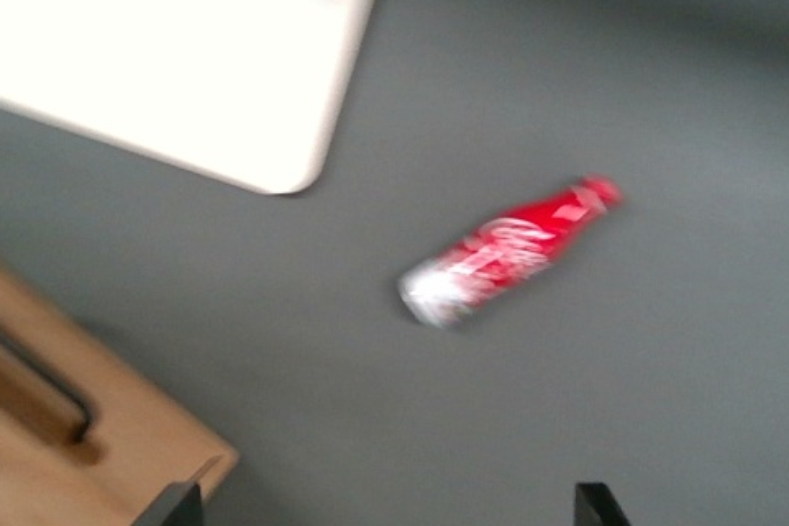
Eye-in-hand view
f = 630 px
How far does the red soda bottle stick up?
I'd say 1.1 inches.
